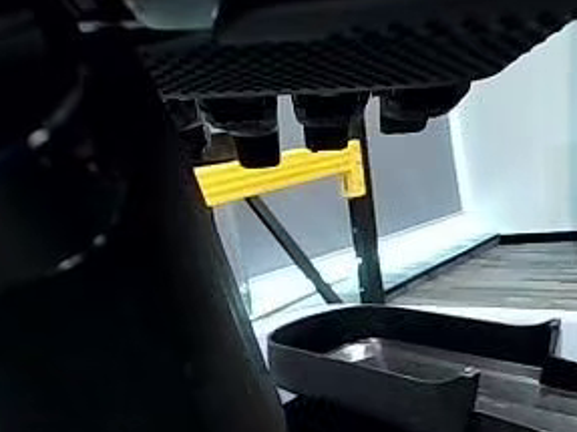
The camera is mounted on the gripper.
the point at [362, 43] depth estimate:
6.5 cm
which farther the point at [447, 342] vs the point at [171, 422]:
the point at [447, 342]
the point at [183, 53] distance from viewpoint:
6.5 cm
